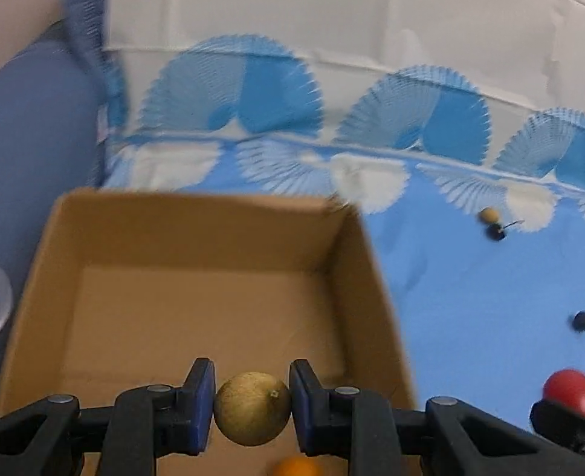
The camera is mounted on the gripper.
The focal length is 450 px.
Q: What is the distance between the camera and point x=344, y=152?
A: 69.7 cm.
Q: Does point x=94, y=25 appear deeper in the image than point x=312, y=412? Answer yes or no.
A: Yes.
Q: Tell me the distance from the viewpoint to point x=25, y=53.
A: 55.3 cm.
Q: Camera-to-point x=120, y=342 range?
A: 39.1 cm.
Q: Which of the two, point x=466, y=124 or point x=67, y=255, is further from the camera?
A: Point x=466, y=124.
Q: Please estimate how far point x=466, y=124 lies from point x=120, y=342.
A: 61.2 cm.
